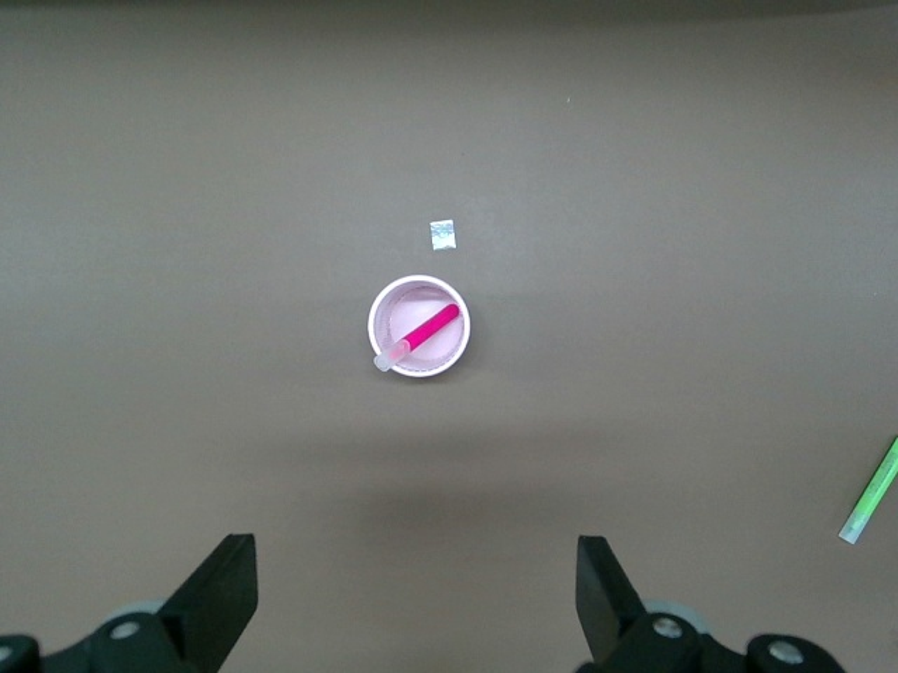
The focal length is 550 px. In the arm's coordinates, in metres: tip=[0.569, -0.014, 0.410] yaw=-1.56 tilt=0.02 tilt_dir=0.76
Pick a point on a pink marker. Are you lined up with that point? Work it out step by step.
Pink marker: pixel (418, 335)
Where the gripper would land: (450, 373)
Offset right in the image ≈ -0.028 m
Offset up in the image ≈ 0.044 m
Image right, in the arm's axes = (cos(yaw), sin(yaw)) = (cos(-1.56), sin(-1.56)) = (0.011, -1.000)
Image up, in the arm's axes = (-sin(yaw), cos(yaw)) = (1.000, 0.011)
Move = offset right · image right + offset up · image up = -0.028 · (0.011, -1.000) + 0.044 · (1.000, 0.011) = (0.044, 0.028) m
Target = tip + move = (0.569, -0.014) + (0.044, 0.028) = (0.613, 0.014) m
Distance to move = √(0.044² + 0.028²) = 0.052 m
Lined up (within 0.02 m)? 0.052 ≥ 0.02, so no
